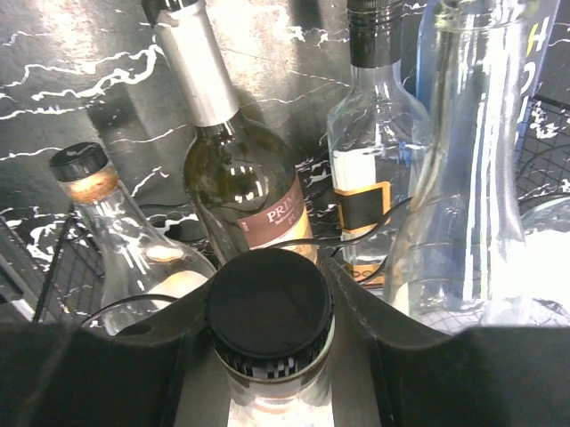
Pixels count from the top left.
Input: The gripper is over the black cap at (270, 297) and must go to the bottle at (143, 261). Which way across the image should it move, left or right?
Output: left
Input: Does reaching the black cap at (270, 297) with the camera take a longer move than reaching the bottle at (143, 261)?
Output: no
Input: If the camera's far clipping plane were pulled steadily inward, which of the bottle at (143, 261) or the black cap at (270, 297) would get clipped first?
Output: the bottle
